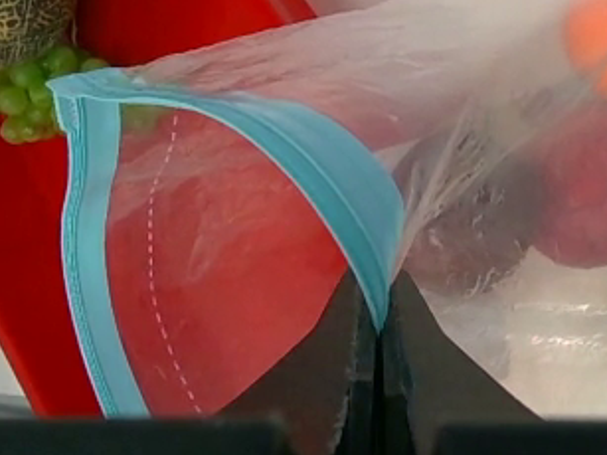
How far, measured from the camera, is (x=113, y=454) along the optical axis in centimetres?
3.5

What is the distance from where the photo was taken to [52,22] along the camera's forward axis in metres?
0.473

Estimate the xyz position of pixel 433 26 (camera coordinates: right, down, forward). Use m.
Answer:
(0.063, -0.097, 0.366)

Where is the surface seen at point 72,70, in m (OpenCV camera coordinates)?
(-0.146, -0.101, 0.505)

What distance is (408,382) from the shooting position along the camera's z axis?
0.299 ft

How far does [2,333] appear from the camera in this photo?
0.504 m

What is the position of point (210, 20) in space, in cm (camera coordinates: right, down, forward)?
(-5.5, -12.4, 46.6)

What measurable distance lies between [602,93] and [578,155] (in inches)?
1.14

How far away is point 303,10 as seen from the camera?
0.401 m

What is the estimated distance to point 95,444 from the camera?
3.6cm

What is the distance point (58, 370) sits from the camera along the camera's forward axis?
1.657 feet

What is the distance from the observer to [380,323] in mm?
115

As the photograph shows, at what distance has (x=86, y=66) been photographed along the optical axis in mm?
508
